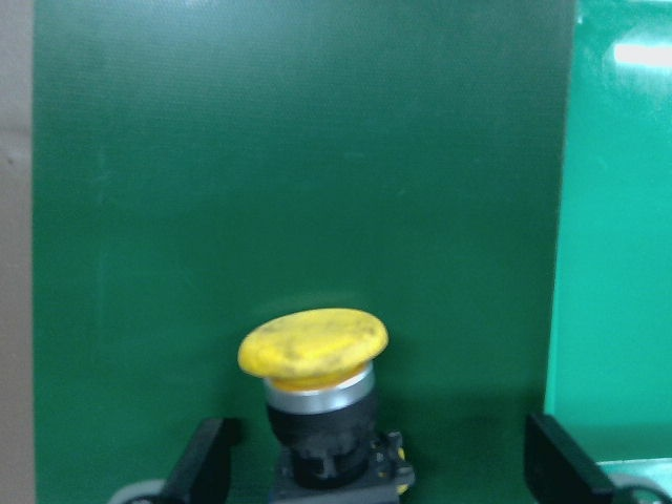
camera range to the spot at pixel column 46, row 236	0.128 m
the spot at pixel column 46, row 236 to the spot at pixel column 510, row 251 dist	0.128 m
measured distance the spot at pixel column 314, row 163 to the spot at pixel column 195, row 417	0.079 m
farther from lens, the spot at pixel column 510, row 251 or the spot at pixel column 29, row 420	The spot at pixel column 29, row 420
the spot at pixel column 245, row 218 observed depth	0.133 m
